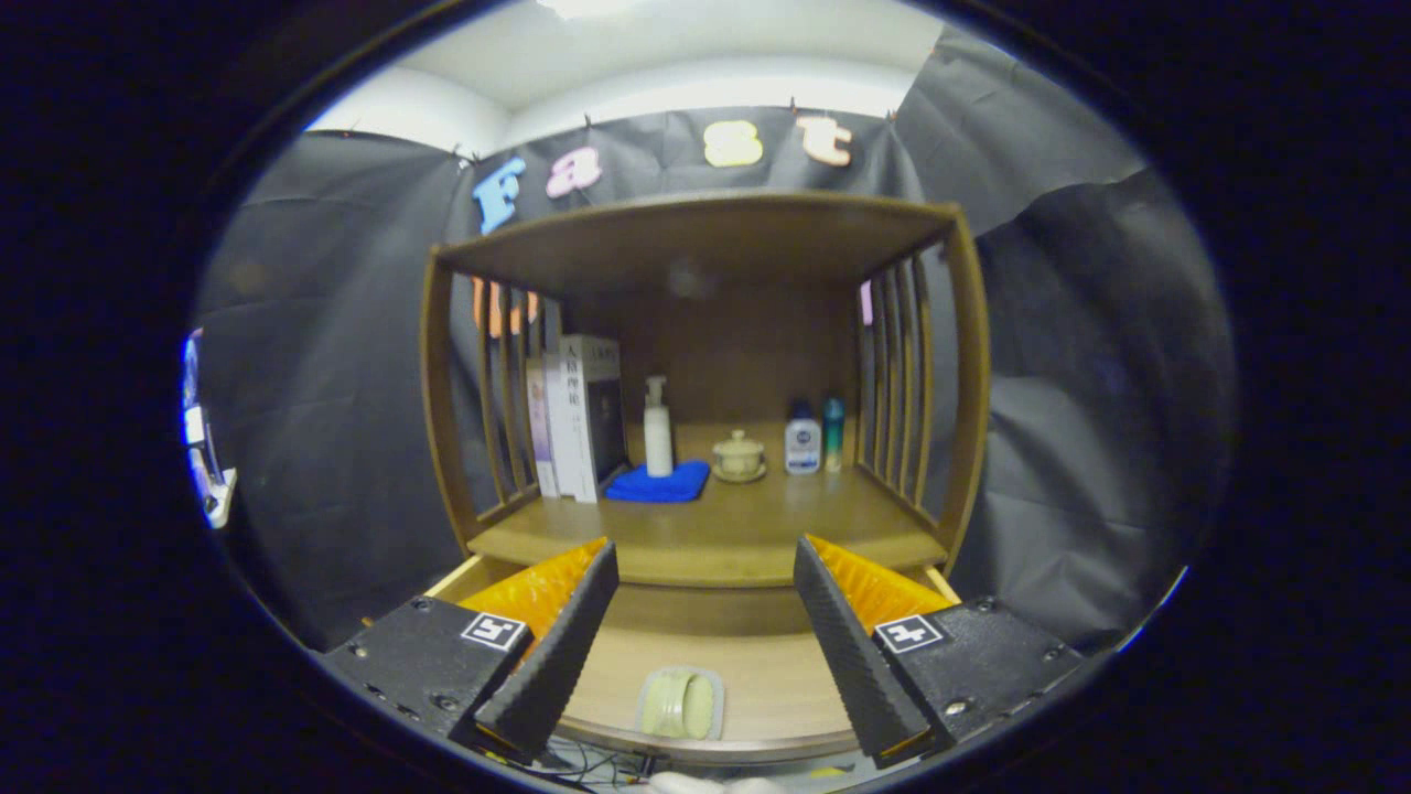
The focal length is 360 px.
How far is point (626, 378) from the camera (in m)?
0.623
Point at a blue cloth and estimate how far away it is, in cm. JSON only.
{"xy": [634, 486], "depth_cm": 49.6}
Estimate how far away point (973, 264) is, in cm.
22.7
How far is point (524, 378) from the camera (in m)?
0.467
